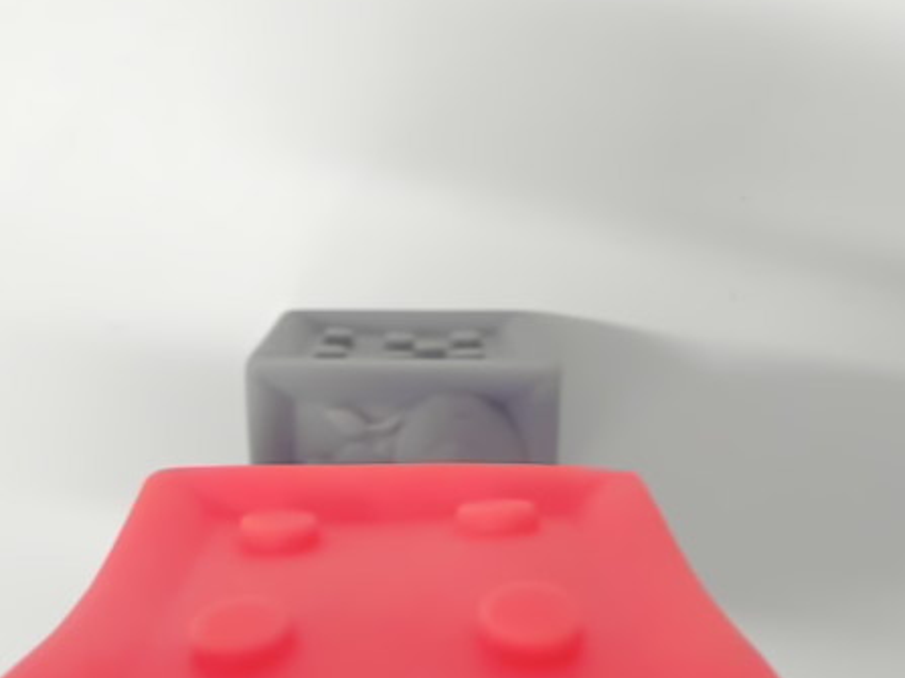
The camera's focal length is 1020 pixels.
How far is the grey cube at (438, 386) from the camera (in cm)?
16.8
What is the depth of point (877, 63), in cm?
20.5
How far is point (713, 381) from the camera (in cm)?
22.4
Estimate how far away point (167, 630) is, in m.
0.079
